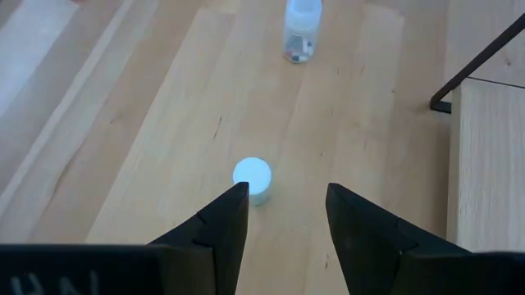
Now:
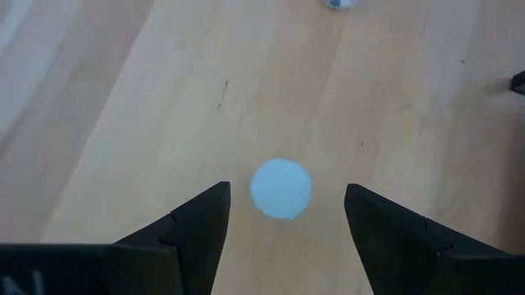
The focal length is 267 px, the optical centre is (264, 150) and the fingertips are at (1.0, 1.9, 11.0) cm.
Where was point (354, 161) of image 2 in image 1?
[317, 166]
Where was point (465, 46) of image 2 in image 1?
[393, 80]
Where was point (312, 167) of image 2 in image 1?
[285, 173]
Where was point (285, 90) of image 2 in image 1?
[263, 120]
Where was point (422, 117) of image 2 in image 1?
[366, 132]
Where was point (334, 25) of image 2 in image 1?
[296, 74]
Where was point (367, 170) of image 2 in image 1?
[327, 173]
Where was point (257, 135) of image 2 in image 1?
[244, 153]
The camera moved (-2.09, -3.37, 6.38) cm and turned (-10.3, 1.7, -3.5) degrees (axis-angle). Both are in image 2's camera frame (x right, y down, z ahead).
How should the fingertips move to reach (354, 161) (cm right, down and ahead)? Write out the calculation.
In image 1: (317, 166)
Lens distortion: small
With the camera's turn undone = (317, 166) rotated by (10.3, -1.7, 3.5) degrees = (309, 121)
Shift in x = 309 - 354 = -45 px
Pixels from centre = 309 - 264 = 45 px
Depth = (focal length × move right - pixels from centre × move ahead) / shift = (267 × (-2.09) - 45 × 6.38) / (-45) = (-558.03 - 287.1) / (-45) = -845.13 / (-45) = 18.8 cm
Right of the camera = (x - centre x) × depth / focal length = (354 - 264) × 18.8 / 267 = 6.3 cm
Down from the camera = (y - centre y) × depth / focal length = (161 - 150) × 18.8 / 267 = 0.8 cm
From the fingertips = (right, down, depth) - fingertips = (6.3, 0.8, 18.8) - (1.0, 1.9, 11.0) = (5.3, -1.1, 7.8) cm
Between the fingers? no
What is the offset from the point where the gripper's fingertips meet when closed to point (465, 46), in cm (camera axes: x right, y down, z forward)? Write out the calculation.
In image 1: (393, 80)
Lens distortion: small
With the camera's turn undone = (393, 80) rotated by (10.3, -1.7, 3.5) degrees = (397, 36)
Shift in x = 397 - 465 = -68 px
Pixels from centre = 397 - 264 = 133 px
Depth = (focal length × move right - pixels from centre × move ahead) / shift = (267 × (-2.09) - 133 × 6.38) / (-68) = (-558.03 - 848.54) / (-68) = -1406.57 / (-68) = 20.7 cm
Right of the camera ≈ 15.8 cm
Down from the camera ≈ -8.2 cm
From the fingertips = (right, down, depth) - fingertips = (15.8, -8.2, 20.7) - (1.0, 1.9, 11.0) = (14.8, -10.1, 9.7) cm
Between the fingers? no
